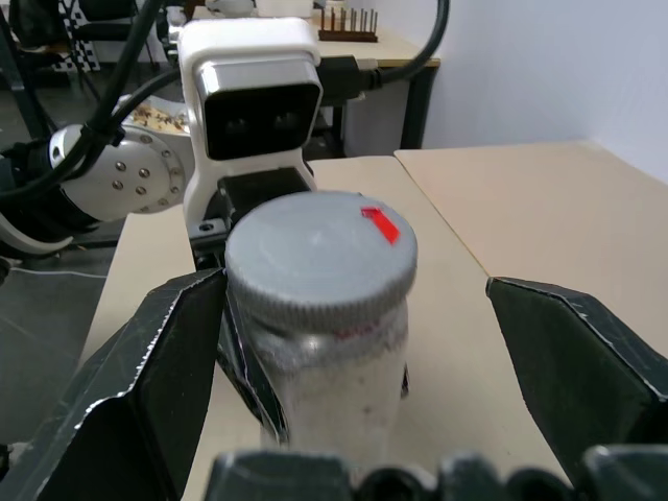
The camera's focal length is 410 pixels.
Q: I'm curious how wide the lid is.
A: 4.3 centimeters
Q: Find the distance between the lid and the camera.
A: 9.1 centimeters
